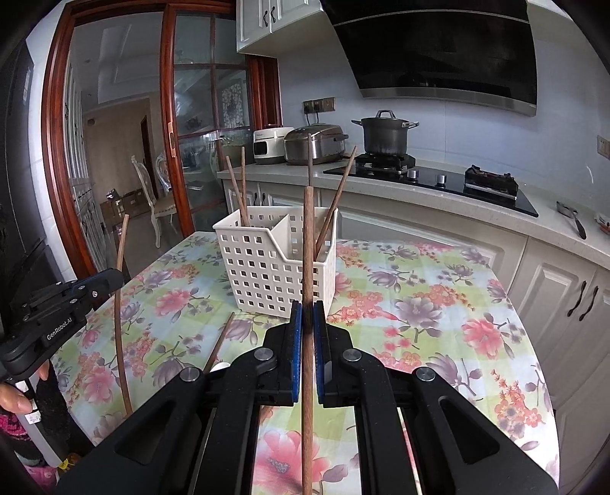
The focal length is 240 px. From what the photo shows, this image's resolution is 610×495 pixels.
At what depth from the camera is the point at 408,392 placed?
64 mm

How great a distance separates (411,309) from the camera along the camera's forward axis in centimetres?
33.6

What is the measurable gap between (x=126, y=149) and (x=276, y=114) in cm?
483.9

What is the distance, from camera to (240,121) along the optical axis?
1.498m

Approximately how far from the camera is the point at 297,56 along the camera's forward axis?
1.220 m

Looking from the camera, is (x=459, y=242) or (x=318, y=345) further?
(x=459, y=242)

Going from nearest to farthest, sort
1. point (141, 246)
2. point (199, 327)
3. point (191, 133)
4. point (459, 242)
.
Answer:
1. point (199, 327)
2. point (459, 242)
3. point (191, 133)
4. point (141, 246)

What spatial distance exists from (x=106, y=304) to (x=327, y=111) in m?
1.484

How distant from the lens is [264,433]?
185 millimetres

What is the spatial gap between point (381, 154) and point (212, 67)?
4.291ft

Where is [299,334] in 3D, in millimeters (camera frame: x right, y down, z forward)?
(-3, 35, 94)

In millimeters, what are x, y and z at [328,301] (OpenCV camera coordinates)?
(32, 71, 329)

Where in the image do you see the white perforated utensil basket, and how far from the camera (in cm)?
(266, 274), 30.5 cm

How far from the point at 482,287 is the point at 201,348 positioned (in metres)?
0.494

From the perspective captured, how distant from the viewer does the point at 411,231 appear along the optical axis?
27.29 inches

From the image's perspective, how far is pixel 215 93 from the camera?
1.248 meters

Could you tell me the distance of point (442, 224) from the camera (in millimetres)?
606

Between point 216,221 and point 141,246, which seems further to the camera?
point 141,246
